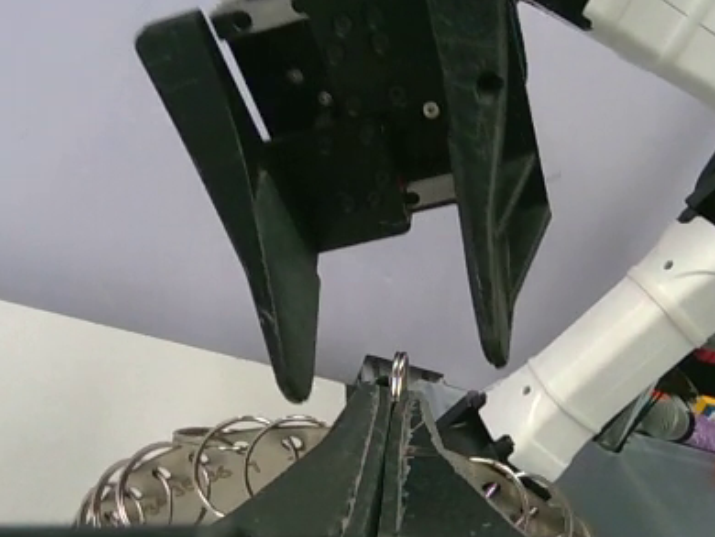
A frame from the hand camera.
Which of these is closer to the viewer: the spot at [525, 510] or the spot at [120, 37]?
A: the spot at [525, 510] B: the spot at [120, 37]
A: the spot at [525, 510]

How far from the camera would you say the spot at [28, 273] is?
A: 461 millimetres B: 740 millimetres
B: 740 millimetres

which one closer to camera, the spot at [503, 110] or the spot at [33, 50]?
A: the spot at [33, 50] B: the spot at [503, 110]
B: the spot at [503, 110]

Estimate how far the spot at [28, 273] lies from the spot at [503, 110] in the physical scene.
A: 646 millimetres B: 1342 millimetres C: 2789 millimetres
A: 646 millimetres

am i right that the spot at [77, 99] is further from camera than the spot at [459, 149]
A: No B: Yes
B: Yes

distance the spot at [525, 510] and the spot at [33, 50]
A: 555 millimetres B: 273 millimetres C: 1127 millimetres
A: 555 millimetres

